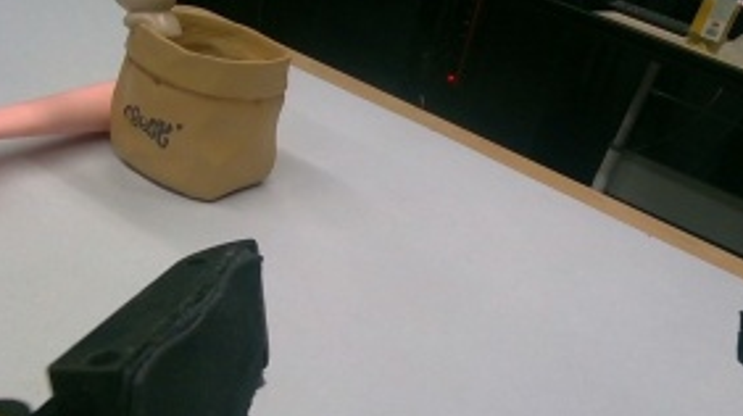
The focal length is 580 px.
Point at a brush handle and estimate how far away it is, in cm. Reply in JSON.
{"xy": [30, 117], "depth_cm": 27.3}
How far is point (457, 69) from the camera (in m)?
1.969
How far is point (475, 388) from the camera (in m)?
0.237
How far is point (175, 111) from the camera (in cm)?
27.1
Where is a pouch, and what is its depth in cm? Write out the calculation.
Location: (201, 101)
Edges: (116, 83), (274, 123)
Span in pixels = √((274 − 116)² + (123 − 83)²) = 163 px
Actual span ≈ 7.8 cm
Distance = focal length × actual span / span in pixels = 580 × 7.8 / 163 = 27.8 cm
